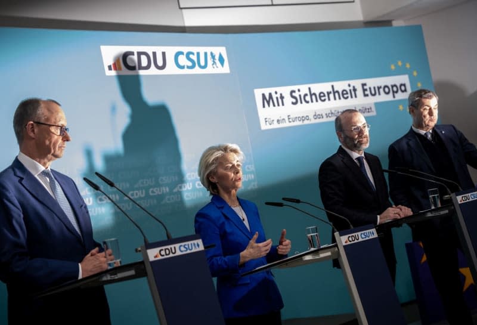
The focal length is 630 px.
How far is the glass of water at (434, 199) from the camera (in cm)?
441.0
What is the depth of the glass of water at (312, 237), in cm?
379.1
